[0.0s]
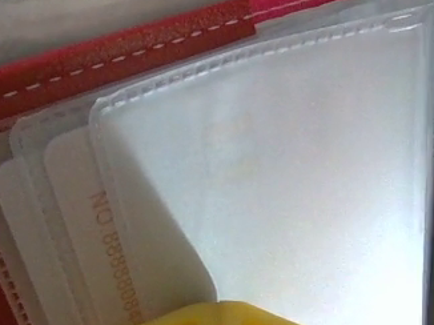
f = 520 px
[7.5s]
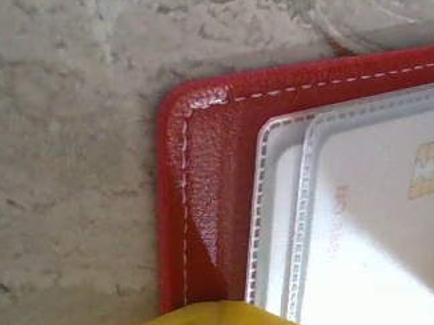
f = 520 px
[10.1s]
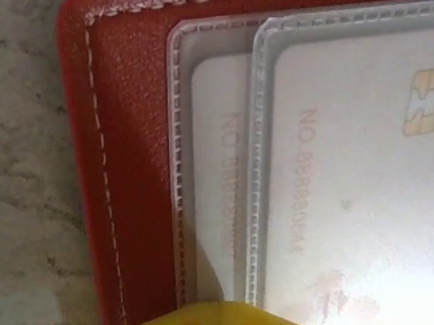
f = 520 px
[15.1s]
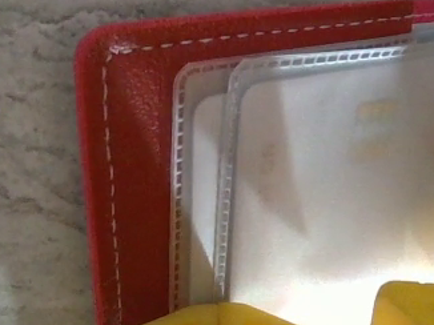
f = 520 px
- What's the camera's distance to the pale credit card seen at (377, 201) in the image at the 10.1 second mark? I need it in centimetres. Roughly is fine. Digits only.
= 10
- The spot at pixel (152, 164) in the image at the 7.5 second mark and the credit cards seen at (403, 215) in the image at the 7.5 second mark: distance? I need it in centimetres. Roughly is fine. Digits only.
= 6
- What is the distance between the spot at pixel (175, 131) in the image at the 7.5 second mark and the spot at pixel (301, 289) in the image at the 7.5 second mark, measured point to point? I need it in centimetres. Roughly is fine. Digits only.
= 4
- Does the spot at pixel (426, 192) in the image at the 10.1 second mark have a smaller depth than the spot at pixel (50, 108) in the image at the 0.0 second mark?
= no
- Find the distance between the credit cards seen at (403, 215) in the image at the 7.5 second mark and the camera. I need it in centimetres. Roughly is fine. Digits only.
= 11
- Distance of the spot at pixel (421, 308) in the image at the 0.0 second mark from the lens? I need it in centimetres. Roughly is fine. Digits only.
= 12
